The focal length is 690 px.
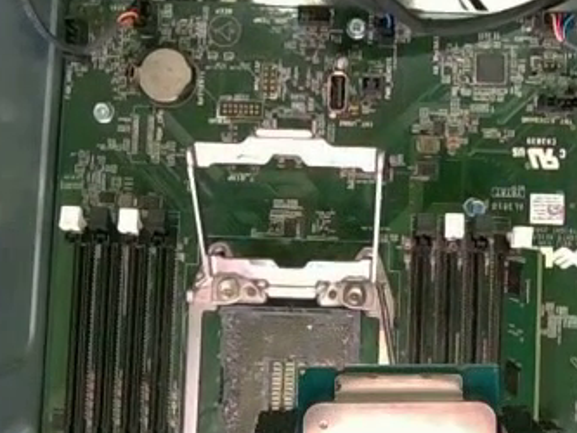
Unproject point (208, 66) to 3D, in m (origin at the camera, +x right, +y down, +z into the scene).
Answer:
(-0.030, -0.057, 0.262)

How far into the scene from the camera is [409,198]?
10.07 inches

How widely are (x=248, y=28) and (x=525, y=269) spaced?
13.5 centimetres

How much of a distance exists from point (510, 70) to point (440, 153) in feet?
0.14

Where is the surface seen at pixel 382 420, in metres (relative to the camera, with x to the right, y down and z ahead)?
(0.020, 0.043, 0.149)

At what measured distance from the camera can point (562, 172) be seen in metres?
0.25

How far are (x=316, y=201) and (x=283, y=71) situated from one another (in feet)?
0.17

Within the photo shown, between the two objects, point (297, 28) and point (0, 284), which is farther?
point (297, 28)

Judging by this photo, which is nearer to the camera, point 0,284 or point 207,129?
point 0,284

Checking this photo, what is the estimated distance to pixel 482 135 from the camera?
0.831 feet

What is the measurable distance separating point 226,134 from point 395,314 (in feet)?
0.30

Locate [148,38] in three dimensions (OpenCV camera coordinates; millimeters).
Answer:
(-53, -68, 263)

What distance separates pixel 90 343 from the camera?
265 mm

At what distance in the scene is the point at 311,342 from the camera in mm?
256

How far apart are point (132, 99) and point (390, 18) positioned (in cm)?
10.2

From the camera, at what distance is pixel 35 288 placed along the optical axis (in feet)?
0.85

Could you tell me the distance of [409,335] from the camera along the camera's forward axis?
0.832ft

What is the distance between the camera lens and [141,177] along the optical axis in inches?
10.42

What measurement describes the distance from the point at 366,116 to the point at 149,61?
8.3 centimetres

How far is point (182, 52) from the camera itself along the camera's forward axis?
0.26 metres

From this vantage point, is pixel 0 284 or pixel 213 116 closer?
pixel 0 284
